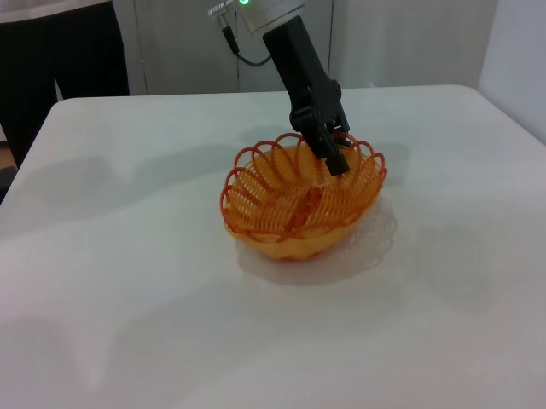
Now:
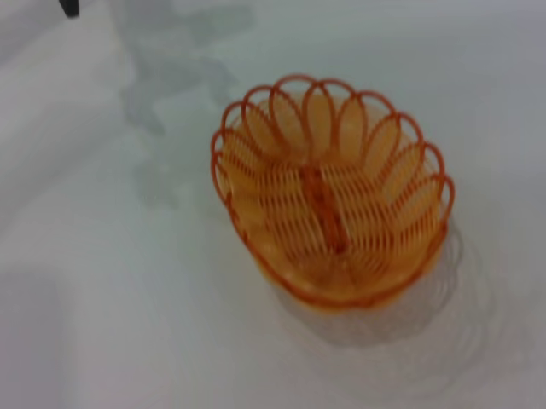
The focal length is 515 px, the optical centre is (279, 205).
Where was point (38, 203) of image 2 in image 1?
[45, 342]
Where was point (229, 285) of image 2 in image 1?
out of view
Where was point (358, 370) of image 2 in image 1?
out of view
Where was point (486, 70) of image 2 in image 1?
[522, 259]
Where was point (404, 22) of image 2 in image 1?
[438, 201]
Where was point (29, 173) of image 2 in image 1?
[43, 308]
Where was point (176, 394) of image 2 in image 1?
out of view
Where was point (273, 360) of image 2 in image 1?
out of view
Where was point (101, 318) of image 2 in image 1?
out of view
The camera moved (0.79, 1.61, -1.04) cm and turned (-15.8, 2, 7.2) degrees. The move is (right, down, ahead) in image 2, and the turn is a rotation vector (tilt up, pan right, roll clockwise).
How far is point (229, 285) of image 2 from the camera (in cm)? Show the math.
Same point in image 1: out of view, so can't triangulate
Estimated depth ≈ 33.2 cm
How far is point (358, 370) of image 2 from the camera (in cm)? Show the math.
Same point in image 1: out of view, so can't triangulate
Estimated depth ≈ 29.3 cm
